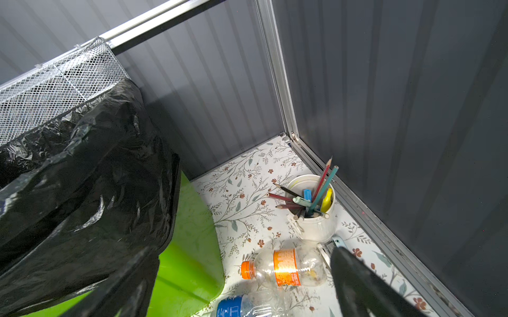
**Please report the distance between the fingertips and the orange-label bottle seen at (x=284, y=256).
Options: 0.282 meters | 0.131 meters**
0.282 meters

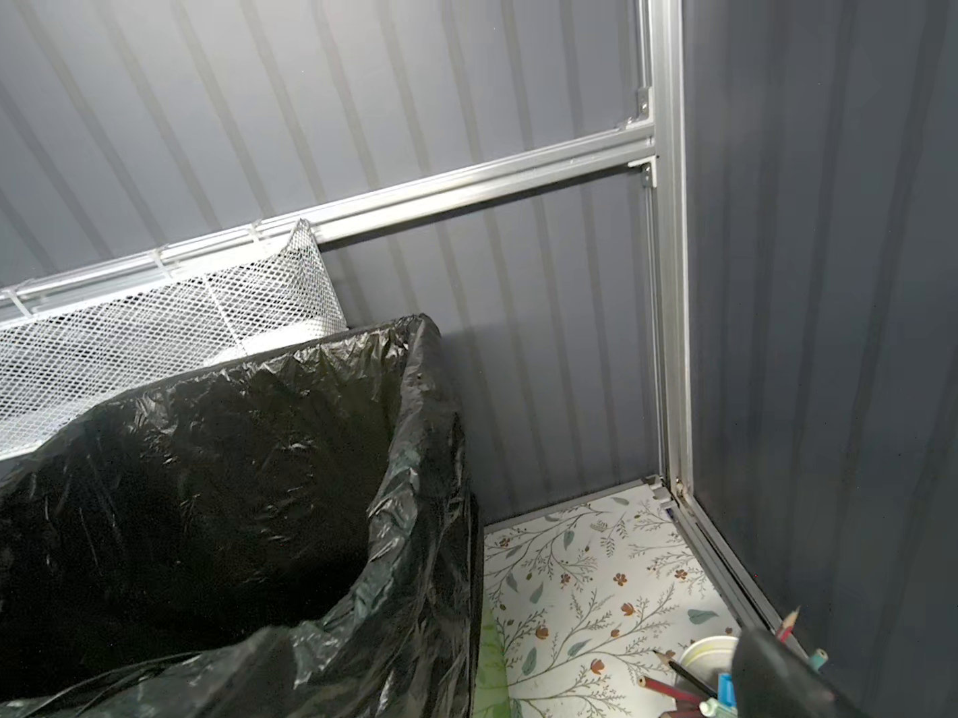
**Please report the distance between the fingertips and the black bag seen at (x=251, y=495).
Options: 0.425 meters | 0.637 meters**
0.425 meters

